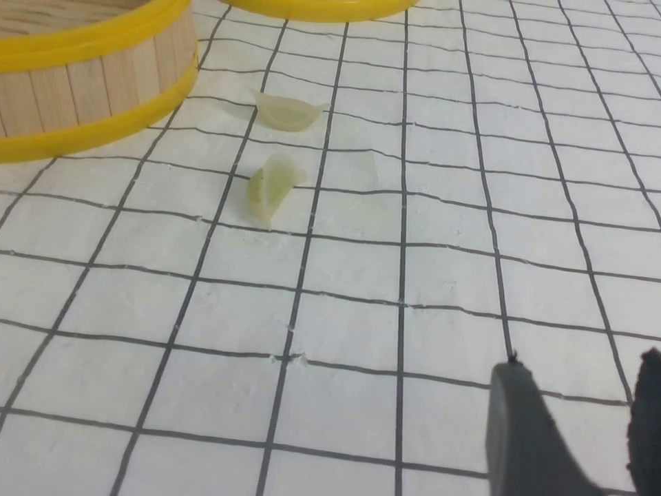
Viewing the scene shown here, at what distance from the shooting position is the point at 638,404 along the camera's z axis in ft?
0.350

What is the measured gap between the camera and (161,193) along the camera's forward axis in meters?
0.329

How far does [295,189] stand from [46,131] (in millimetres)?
135

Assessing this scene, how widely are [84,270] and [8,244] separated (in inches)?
1.61

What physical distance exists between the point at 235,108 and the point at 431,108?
12.5 centimetres

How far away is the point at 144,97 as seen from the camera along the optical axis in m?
0.363

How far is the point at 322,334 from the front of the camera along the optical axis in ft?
0.864

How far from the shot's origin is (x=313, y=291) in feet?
0.925

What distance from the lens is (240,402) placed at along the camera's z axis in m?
0.237

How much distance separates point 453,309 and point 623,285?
0.084 m

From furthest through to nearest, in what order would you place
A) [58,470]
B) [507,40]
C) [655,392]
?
[507,40], [58,470], [655,392]

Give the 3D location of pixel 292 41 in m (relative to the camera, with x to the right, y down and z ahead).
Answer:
(-0.028, -0.153, 0.468)

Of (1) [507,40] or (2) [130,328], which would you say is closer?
(2) [130,328]

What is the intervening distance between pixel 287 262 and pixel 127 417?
100 mm

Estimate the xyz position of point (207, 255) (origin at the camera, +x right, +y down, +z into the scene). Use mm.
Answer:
(-58, 4, 296)

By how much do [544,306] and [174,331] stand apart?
0.162 meters

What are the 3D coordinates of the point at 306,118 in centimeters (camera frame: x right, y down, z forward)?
(-1.5, -8.0, 38.8)

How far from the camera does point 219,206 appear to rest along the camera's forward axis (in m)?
0.323

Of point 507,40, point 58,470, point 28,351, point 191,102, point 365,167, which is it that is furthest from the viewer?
point 507,40

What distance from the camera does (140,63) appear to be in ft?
1.145

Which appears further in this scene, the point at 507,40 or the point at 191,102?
the point at 507,40

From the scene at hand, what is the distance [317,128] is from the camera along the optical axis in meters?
0.382

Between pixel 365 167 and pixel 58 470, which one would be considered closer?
pixel 58 470
